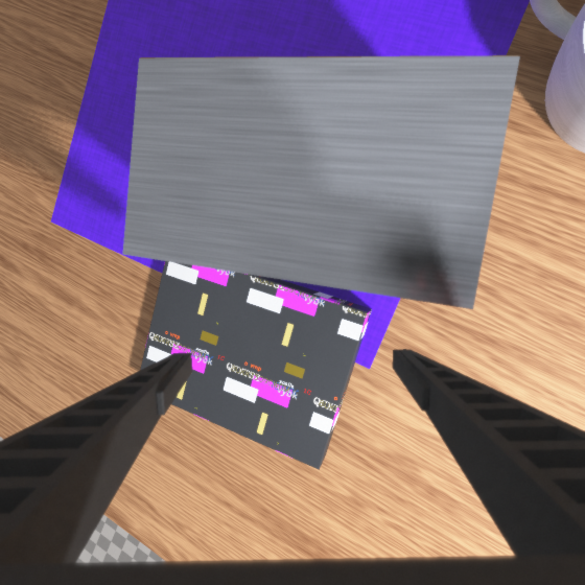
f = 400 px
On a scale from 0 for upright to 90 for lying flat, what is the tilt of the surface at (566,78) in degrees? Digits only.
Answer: 2
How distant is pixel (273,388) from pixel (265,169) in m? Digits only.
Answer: 0.161
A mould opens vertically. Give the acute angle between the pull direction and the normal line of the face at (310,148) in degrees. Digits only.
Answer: 0
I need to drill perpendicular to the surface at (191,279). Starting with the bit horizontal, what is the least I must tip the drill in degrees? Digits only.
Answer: 90
